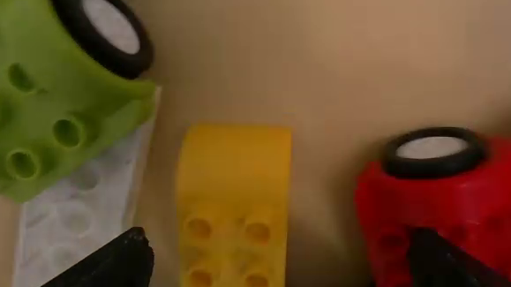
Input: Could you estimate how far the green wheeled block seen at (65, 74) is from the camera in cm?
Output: 7.4 cm
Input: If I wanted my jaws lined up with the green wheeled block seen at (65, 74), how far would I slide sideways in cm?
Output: left by 4.6 cm
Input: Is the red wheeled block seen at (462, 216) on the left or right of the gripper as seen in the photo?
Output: right
